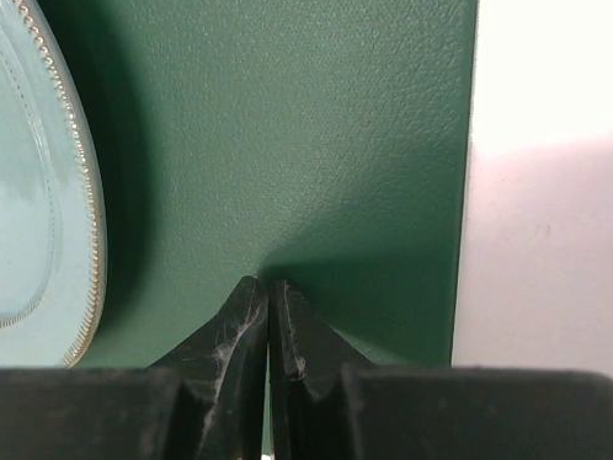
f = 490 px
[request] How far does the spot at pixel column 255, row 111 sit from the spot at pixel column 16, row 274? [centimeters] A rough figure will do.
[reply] It's about 13 cm.
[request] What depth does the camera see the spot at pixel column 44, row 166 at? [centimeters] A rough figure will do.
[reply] 15 cm, roughly.
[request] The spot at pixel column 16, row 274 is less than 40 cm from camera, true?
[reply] yes
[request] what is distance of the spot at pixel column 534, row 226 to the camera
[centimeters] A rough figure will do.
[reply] The spot at pixel column 534, row 226 sits about 11 cm away.
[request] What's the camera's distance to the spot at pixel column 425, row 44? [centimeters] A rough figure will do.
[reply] Roughly 11 cm.
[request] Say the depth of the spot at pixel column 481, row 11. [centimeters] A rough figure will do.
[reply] It's 10 cm away.
